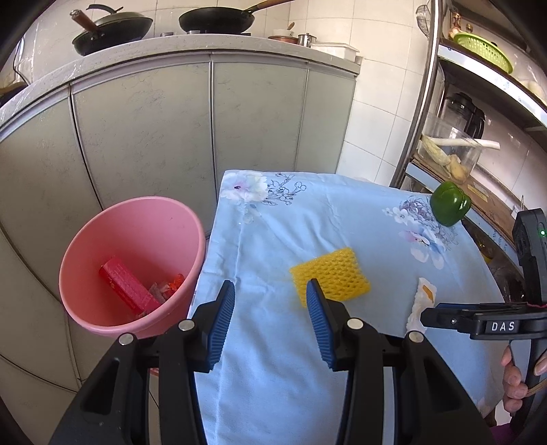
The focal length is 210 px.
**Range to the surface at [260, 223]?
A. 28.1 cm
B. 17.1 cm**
A

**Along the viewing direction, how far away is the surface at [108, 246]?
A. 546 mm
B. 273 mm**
B

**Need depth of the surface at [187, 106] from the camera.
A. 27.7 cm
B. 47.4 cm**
B

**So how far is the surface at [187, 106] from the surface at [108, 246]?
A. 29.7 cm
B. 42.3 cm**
B

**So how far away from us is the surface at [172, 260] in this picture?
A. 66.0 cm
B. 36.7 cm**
B

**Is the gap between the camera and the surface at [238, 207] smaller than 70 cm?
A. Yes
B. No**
A

